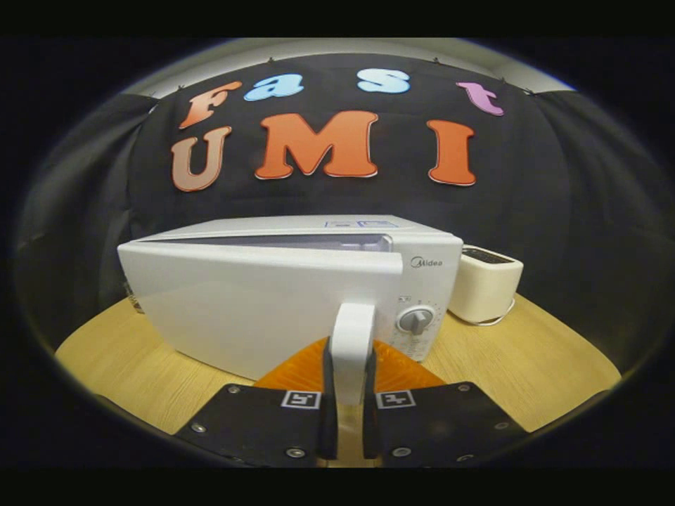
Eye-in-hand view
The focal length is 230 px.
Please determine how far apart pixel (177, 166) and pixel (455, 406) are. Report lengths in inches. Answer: 40.1 in.
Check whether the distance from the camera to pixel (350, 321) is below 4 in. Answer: No.
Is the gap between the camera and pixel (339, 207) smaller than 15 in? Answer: No.
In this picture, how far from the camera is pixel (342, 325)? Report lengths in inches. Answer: 4.9 in.
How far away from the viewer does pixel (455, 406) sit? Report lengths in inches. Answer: 2.2 in.
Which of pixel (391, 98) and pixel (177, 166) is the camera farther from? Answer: Pixel (177, 166).
